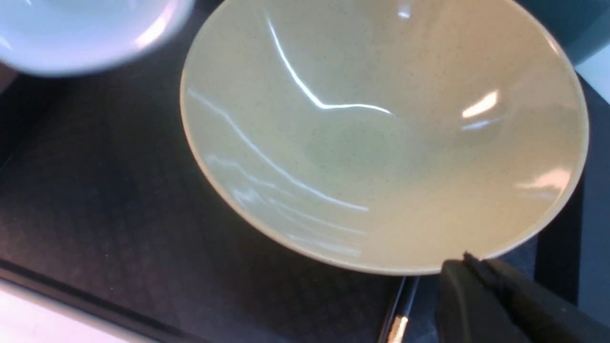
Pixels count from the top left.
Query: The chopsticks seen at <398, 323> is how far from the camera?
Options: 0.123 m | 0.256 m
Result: 0.256 m
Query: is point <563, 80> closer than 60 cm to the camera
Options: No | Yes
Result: Yes
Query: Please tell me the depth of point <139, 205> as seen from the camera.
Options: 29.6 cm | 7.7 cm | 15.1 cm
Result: 29.6 cm
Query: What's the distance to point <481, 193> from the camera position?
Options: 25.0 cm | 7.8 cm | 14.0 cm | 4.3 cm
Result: 25.0 cm
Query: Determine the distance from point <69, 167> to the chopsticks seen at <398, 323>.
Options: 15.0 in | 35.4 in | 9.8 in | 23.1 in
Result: 9.8 in
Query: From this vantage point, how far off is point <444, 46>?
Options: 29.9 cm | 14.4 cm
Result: 29.9 cm
